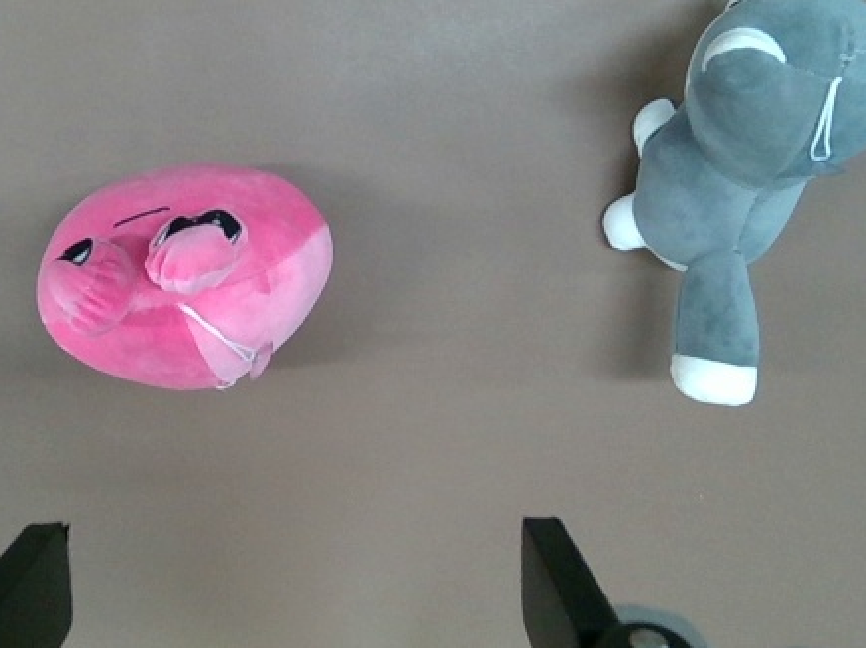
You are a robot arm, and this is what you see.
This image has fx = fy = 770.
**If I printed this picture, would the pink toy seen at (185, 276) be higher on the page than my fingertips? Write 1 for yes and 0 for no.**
1.

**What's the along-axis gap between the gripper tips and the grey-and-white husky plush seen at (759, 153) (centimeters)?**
28.8 centimeters more.

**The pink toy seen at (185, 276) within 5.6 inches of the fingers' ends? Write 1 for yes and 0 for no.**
0

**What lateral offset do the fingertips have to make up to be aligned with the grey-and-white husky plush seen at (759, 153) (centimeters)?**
It comes to 25.3 centimeters right.

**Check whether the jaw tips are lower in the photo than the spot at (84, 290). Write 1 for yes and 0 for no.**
1.

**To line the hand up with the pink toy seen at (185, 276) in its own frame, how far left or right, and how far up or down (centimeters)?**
Go 6.8 centimeters left and 2.3 centimeters up.

